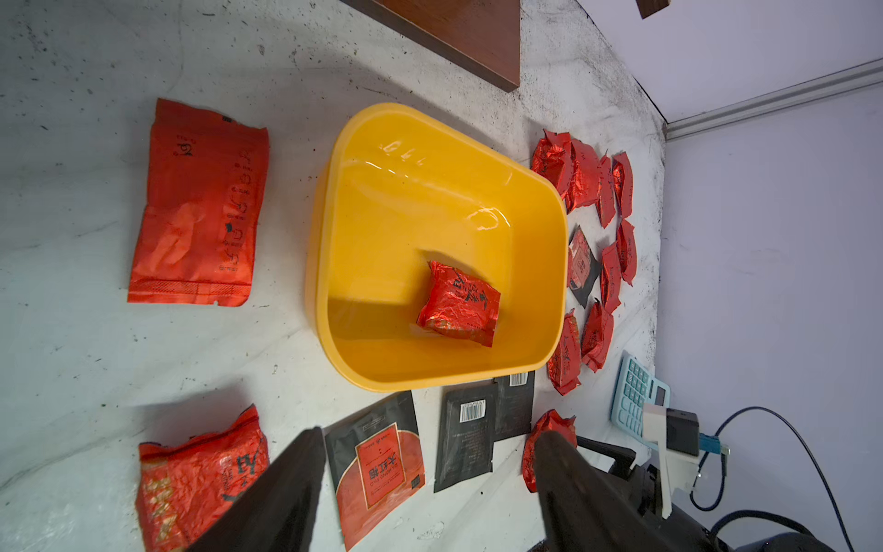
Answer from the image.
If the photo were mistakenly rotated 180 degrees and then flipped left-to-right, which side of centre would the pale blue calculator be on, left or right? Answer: Right.
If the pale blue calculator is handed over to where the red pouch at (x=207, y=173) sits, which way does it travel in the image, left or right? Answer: Left.
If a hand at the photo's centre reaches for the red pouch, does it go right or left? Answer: Left.
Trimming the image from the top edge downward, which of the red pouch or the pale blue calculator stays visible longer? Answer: The pale blue calculator.
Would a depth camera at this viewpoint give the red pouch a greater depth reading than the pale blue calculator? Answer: No.
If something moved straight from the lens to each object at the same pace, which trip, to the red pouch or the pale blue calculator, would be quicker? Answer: The red pouch.
